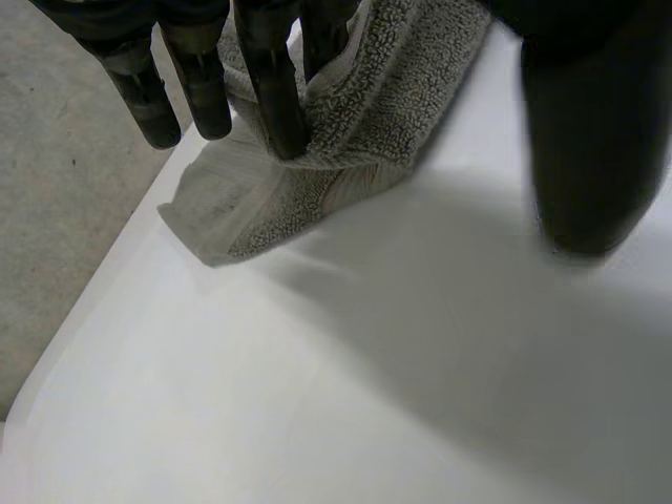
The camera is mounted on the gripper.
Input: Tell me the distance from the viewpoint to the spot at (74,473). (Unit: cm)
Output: 32.2 cm
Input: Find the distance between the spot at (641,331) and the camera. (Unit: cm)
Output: 13.6 cm
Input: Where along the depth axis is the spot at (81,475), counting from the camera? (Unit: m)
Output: 0.313 m
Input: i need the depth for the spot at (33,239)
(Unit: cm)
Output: 55.7 cm
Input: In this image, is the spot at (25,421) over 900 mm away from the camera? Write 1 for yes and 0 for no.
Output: 0
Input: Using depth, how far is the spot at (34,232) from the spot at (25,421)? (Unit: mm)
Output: 245 mm
